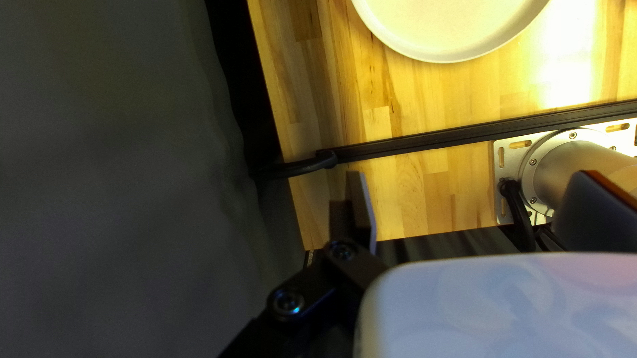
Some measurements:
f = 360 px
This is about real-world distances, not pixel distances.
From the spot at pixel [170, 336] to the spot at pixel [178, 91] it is 28.9 cm.
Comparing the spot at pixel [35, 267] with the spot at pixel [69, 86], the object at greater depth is the spot at pixel [69, 86].
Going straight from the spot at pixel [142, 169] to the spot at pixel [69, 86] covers 10.0 cm.
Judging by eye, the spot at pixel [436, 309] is 6.9 cm from the camera.
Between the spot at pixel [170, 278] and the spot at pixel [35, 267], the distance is 14.6 cm.
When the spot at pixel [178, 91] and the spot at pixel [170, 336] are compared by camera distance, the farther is the spot at pixel [178, 91].
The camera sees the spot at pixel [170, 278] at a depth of 37.8 cm.
